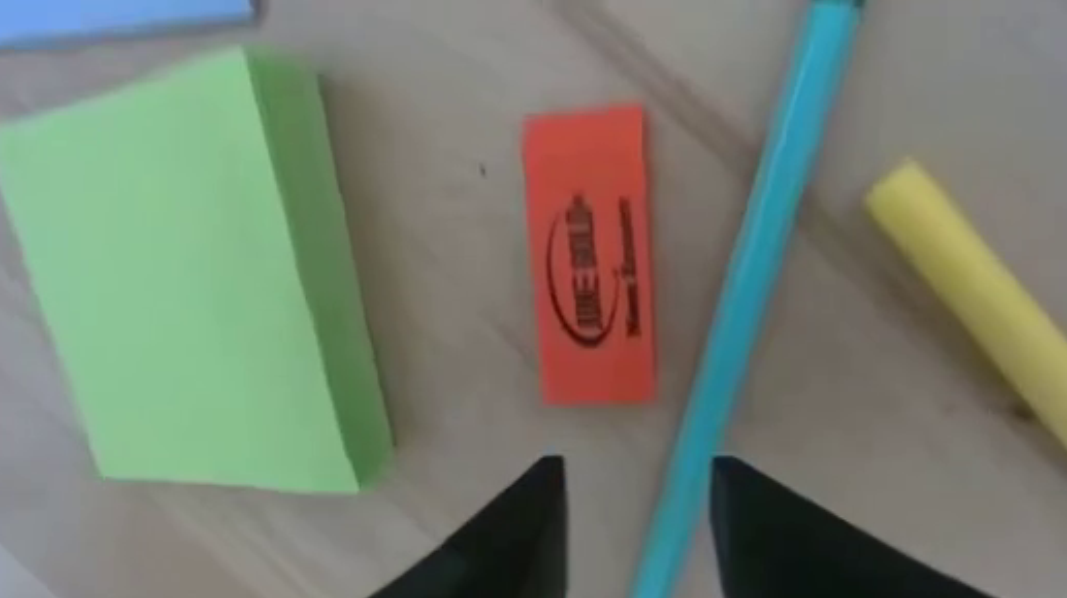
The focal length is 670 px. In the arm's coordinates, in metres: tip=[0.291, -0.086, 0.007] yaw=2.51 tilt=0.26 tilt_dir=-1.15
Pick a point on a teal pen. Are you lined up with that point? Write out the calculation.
Teal pen: pixel (729, 349)
Going straight down, the gripper lands at: (654, 458)
Error right in the picture ≈ 0.013 m
Error up in the picture ≈ 0.021 m
Picture right, in the arm's axes = (cos(yaw), sin(yaw)) = (cos(2.51), sin(2.51)) = (-0.807, 0.590)
Picture up, in the arm's axes = (-sin(yaw), cos(yaw)) = (-0.590, -0.807)
Move = error right · picture right + error up · picture up = 0.013 · (-0.807, 0.590) + 0.021 · (-0.590, -0.807) = (-0.023, -0.009) m
New position = tip + move = (0.291, -0.086) + (-0.023, -0.009) = (0.268, -0.095) m
Length of the move = √((-0.023)² + (-0.009)²) = 0.025 m
Lined up (within 0.02 m)? 0.025 ≥ 0.02, so no
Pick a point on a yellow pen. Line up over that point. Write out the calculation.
Yellow pen: pixel (1051, 388)
Going straight down, the gripper lands at: (654, 458)
Error right in the picture ≈ 0.061 m
Error up in the picture ≈ 0.017 m
Picture right, in the arm's axes = (cos(yaw), sin(yaw)) = (cos(2.51), sin(2.51)) = (-0.807, 0.590)
Picture up, in the arm's axes = (-sin(yaw), cos(yaw)) = (-0.590, -0.807)
Move = error right · picture right + error up · picture up = 0.061 · (-0.807, 0.590) + 0.017 · (-0.590, -0.807) = (-0.059, 0.022) m
New position = tip + move = (0.291, -0.086) + (-0.059, 0.022) = (0.232, -0.064) m
Length of the move = √((-0.059)² + 0.022²) = 0.063 m
Lined up to begin with (within 0.02 m)? 0.063 ≥ 0.02, so no
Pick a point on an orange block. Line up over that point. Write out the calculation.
Orange block: pixel (591, 256)
Going straight down, the gripper lands at: (654, 458)
Error right in the picture ≈ -0.011 m
Error up in the picture ≈ 0.037 m
Picture right, in the arm's axes = (cos(yaw), sin(yaw)) = (cos(2.51), sin(2.51)) = (-0.807, 0.590)
Picture up, in the arm's axes = (-sin(yaw), cos(yaw)) = (-0.590, -0.807)
Move = error right · picture right + error up · picture up = -0.011 · (-0.807, 0.590) + 0.037 · (-0.590, -0.807) = (-0.013, -0.036) m
New position = tip + move = (0.291, -0.086) + (-0.013, -0.036) = (0.278, -0.122) m
Length of the move = √((-0.013)² + (-0.036)²) = 0.038 m
Lined up to begin with (within 0.02 m)? 0.038 ≥ 0.02, so no
